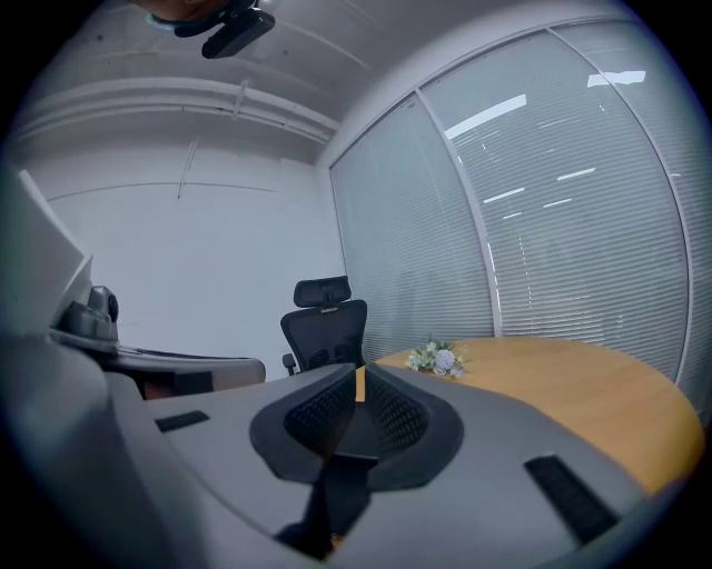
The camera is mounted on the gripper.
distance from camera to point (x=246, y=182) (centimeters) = 115
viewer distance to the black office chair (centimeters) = 87
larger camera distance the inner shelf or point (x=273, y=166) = no inner shelf in view
